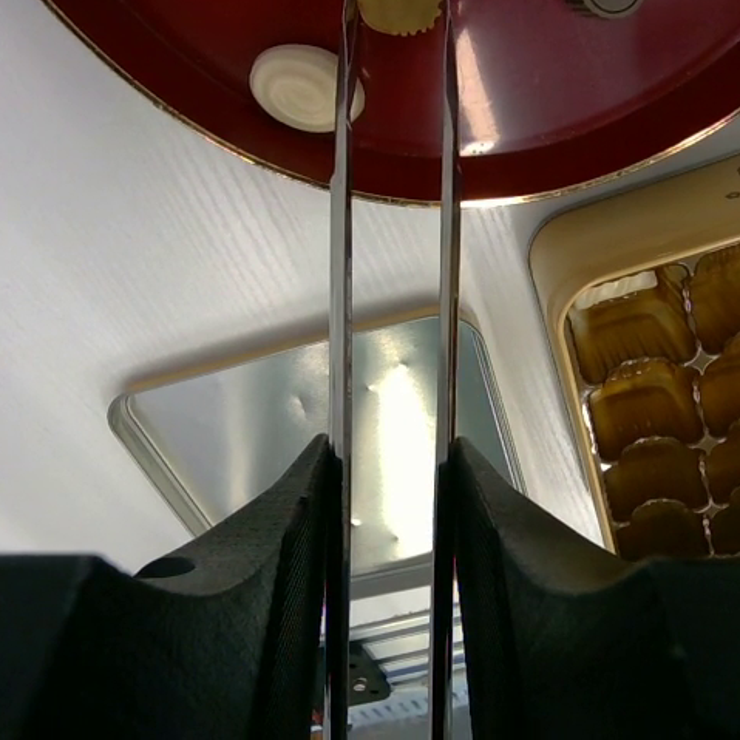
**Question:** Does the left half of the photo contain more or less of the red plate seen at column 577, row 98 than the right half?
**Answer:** less

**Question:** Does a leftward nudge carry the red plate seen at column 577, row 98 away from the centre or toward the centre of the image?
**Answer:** toward the centre

